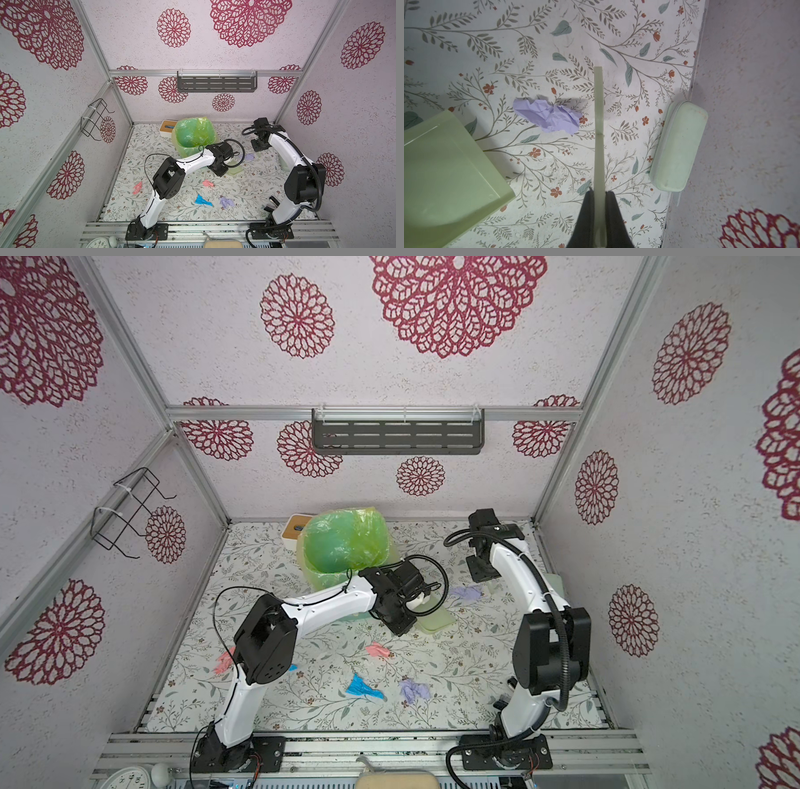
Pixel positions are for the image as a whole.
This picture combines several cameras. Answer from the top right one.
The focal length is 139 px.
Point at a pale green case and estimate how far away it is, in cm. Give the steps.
Position in the image: (678, 145)
Edges: (665, 190), (691, 102)
Size in the image = √((691 - 665)² + (190 - 102)²) = 92 px
Physical size ≈ 16.5 cm
Depth = focal length · physical size / size in the image = 139 · 16.5 / 92 = 24.9 cm
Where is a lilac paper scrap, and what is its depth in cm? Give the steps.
Position in the image: (547, 116)
Edges: (542, 128), (549, 104)
Size in the image = √((549 - 542)² + (128 - 104)²) = 25 px
Physical size ≈ 3.7 cm
Depth = focal length · physical size / size in the image = 139 · 3.7 / 25 = 20.6 cm
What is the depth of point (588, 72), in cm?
23.1
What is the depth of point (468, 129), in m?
0.190
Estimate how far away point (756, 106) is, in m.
0.255
